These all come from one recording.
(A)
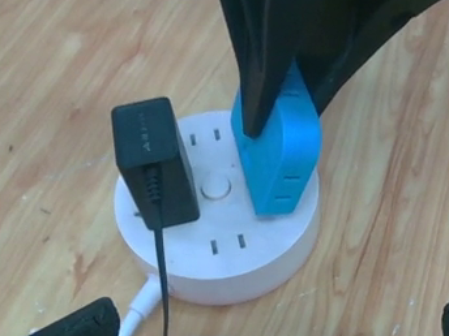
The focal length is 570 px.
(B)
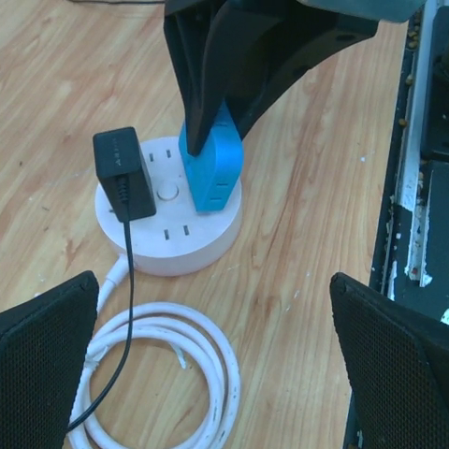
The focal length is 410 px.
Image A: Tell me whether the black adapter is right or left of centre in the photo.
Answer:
Left
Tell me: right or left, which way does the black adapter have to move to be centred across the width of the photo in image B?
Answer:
Right
